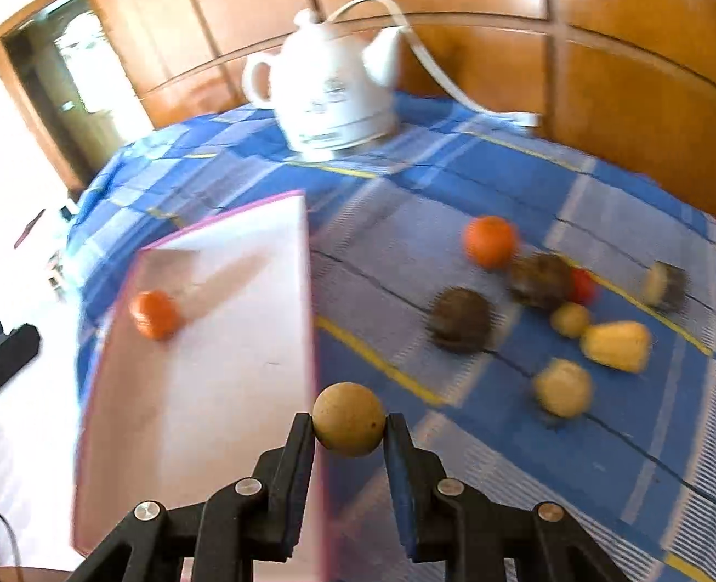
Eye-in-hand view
What distance is there between point (469,294) and point (500,80) in centimeters? Roughly is fine.
around 36 cm
Is point (244,92) farther from the camera than point (98,508)? True or false?
true
So how far away from us is point (122,124) in this picture in centimeters? Roughly is fine.
around 310 cm
Checking: how far is point (192,346) from my camera right now in centimeters? Roughly is fine.
around 24 cm
Could you check if point (500,80) is closer to the camera than 20 cm? True or false?
false
Say the depth of point (606,245). Measure in centimeters. Roughly is fine.
around 23 cm
From this vantage point, how far off is point (469,294) in centimeters? Roughly is fine.
around 20 cm
